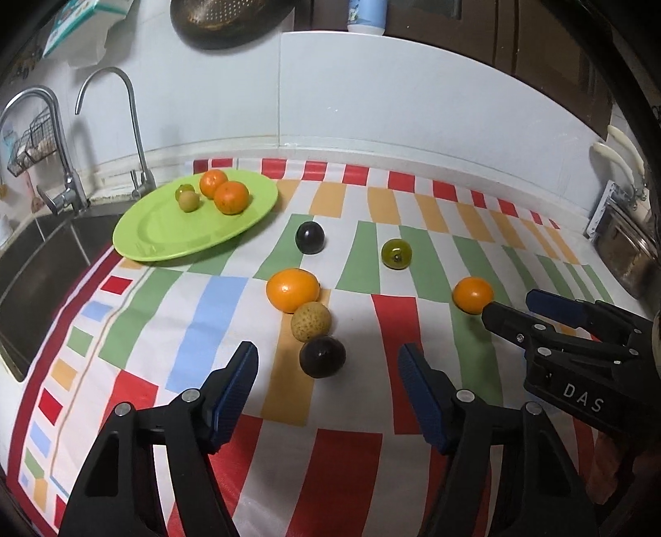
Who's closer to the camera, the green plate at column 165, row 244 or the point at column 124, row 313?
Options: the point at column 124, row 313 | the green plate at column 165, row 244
the point at column 124, row 313
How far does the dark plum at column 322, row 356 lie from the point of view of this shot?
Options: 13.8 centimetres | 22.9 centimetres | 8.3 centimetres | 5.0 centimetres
13.8 centimetres
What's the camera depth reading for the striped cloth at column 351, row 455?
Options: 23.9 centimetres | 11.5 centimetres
11.5 centimetres
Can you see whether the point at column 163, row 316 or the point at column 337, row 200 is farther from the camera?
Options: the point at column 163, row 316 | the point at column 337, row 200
the point at column 337, row 200
